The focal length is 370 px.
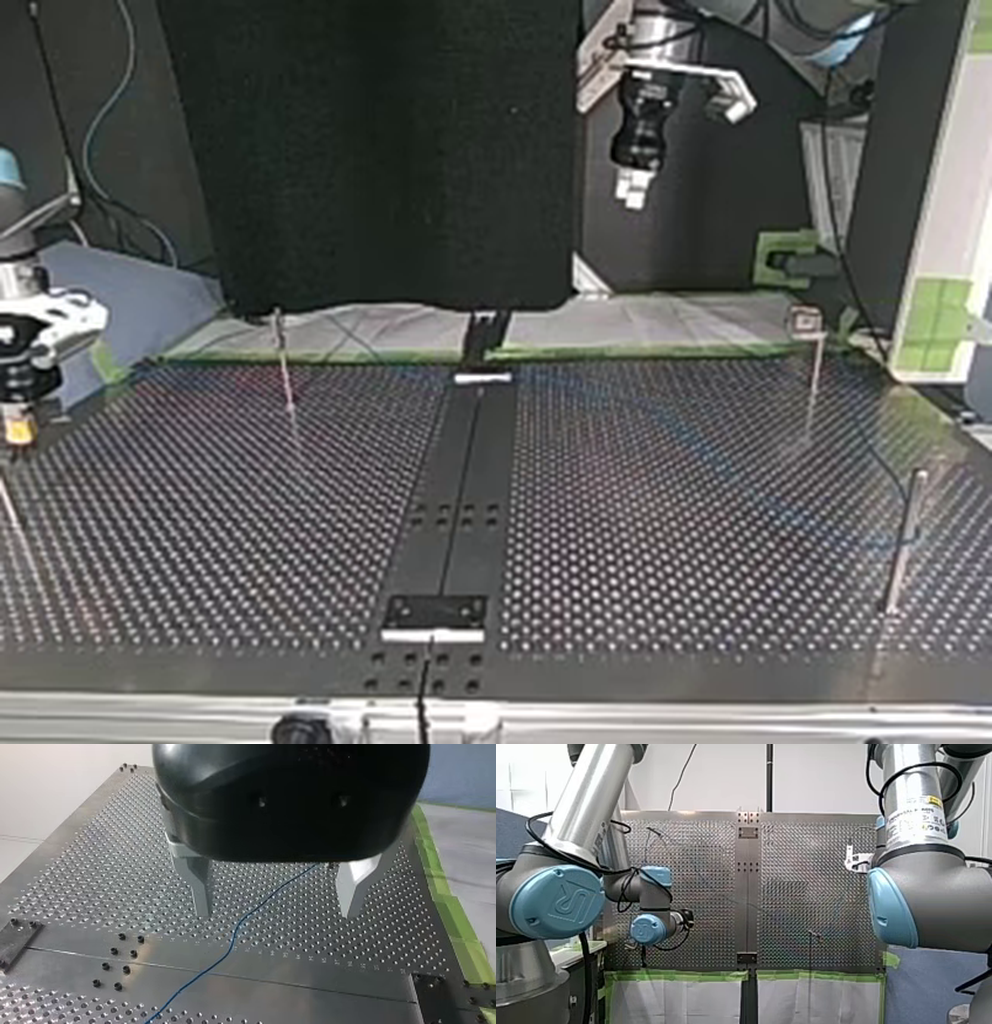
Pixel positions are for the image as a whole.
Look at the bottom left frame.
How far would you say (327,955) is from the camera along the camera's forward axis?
0.584m

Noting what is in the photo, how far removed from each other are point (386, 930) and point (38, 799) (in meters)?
1.737

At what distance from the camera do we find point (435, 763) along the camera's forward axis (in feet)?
4.009

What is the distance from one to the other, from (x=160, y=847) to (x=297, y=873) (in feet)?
0.953

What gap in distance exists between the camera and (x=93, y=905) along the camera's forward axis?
25.14 inches

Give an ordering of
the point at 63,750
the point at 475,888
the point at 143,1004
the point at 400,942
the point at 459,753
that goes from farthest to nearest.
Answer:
the point at 63,750
the point at 459,753
the point at 475,888
the point at 400,942
the point at 143,1004

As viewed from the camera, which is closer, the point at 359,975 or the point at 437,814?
the point at 359,975

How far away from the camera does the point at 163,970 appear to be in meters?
0.540

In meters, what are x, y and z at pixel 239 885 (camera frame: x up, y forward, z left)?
(-0.004, 0.707, 0.016)

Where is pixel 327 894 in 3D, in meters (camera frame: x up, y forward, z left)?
(-0.020, 0.705, -0.149)

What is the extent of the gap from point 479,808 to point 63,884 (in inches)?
42.77

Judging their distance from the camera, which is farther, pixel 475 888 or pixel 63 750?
pixel 63 750

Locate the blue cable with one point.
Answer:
(232, 944)

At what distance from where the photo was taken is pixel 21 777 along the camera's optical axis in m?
1.719

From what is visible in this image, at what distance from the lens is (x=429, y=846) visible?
865mm

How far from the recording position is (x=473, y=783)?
1.154 metres

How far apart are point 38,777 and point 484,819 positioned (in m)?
1.748

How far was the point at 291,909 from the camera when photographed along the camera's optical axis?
2.179 ft
